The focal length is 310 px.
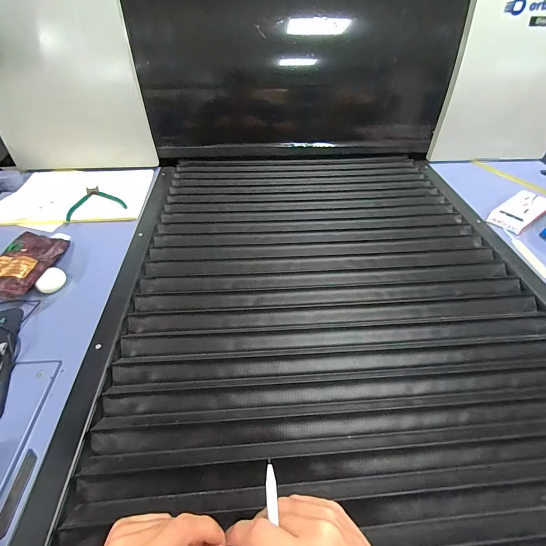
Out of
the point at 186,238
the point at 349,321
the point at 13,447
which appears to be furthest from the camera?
the point at 186,238

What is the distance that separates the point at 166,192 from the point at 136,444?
1.929 ft

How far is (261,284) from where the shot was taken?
57.3 centimetres

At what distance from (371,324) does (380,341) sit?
0.03 m

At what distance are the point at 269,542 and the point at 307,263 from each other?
453mm

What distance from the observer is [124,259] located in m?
0.61

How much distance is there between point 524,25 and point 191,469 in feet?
3.77

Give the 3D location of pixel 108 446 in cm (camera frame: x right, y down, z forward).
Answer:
(-19.9, 21.0, 37.5)

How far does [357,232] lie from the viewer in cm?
70.5

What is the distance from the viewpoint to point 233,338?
1.633 ft

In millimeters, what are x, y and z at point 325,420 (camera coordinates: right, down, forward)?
(69, 197, 412)

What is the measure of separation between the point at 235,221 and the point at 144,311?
0.951 feet

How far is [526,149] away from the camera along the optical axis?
0.91m

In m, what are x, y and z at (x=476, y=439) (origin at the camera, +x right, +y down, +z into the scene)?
(0.258, 0.211, 0.393)

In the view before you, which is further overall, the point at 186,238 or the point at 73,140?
the point at 73,140

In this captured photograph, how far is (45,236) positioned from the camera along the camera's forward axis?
2.087ft

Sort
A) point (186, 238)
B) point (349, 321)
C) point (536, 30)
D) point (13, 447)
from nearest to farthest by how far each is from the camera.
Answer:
point (13, 447) < point (349, 321) < point (186, 238) < point (536, 30)

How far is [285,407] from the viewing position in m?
0.42

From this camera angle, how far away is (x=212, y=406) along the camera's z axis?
42.0 cm

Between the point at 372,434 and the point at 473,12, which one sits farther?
the point at 473,12

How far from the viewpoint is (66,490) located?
33.8cm

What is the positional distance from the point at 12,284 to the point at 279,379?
1.638 feet

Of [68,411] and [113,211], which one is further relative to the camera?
[113,211]
